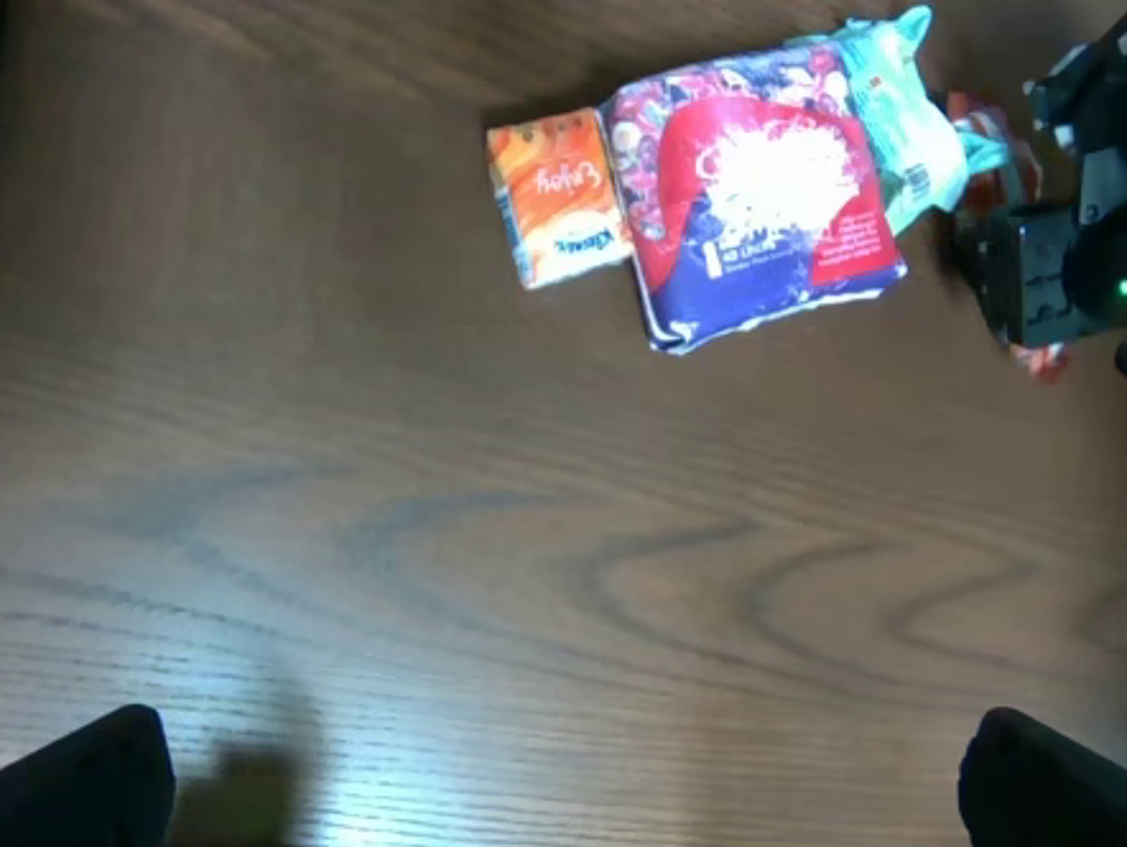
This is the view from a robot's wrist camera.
Question: Does the orange packet have a width larger than 4 centimetres?
Answer: yes

